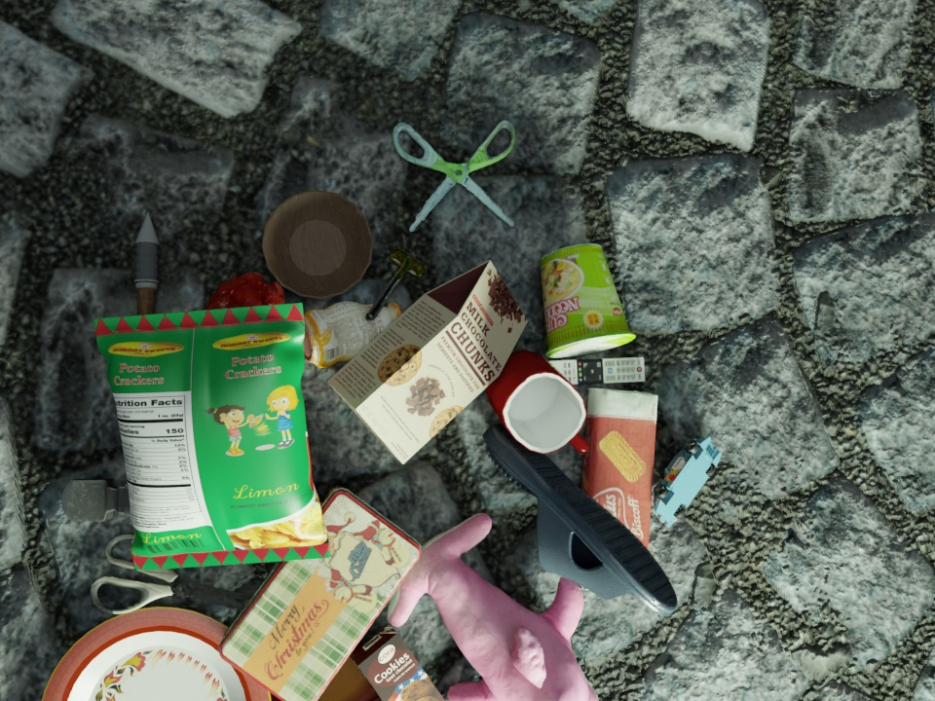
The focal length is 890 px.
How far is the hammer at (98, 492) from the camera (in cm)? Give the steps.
Edge pixels: (145, 216), (101, 520)
Actual size across the view ≈ 31.9 cm
Size in pixels = √((145 − 101)² + (520 − 216)²) = 307 px
Distance from the camera = focal length × actual size / size in pixels = 890 × 31.9 / 307 = 92.5 cm
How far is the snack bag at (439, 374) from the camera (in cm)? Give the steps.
Edge pixels: (364, 423), (510, 291)
Actual size across the view ≈ 20.6 cm
Size in pixels = √((510 − 364)² + (423 − 291)²) = 197 px
Distance from the camera = focal length × actual size / size in pixels = 890 × 20.6 / 197 = 93.1 cm
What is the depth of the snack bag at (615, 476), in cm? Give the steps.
Edge pixels: (651, 393), (642, 543)
Actual size across the view ≈ 16.7 cm
Size in pixels = √((651 − 642)² + (543 − 393)²) = 150 px
Distance from the camera = focal length × actual size / size in pixels = 890 × 16.7 / 150 = 99.1 cm
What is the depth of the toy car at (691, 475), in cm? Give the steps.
Edge pixels: (710, 437), (654, 517)
Actual size across the view ≈ 11.0 cm
Size in pixels = √((710 − 654)² + (517 − 437)²) = 98 px
Distance from the camera = focal length × actual size / size in pixels = 890 × 11.0 / 98 = 99.9 cm
